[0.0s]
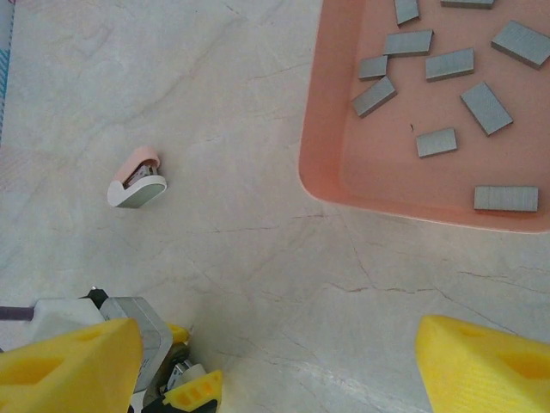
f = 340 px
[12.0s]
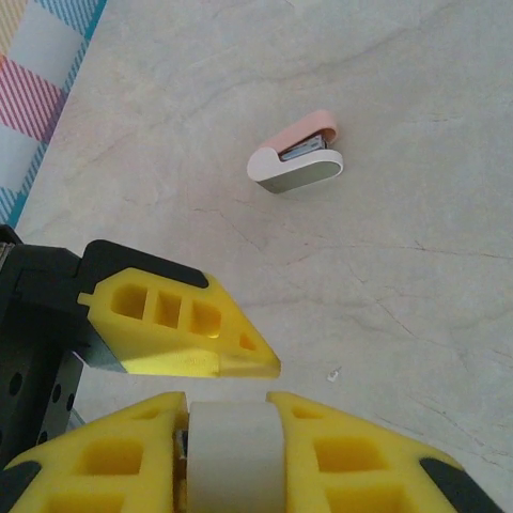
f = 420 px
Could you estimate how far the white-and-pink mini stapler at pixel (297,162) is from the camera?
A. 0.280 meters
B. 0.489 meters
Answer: A
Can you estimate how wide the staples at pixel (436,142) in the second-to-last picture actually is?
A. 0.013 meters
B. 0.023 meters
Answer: A
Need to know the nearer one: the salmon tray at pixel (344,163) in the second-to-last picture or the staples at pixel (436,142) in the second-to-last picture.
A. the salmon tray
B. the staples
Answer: B
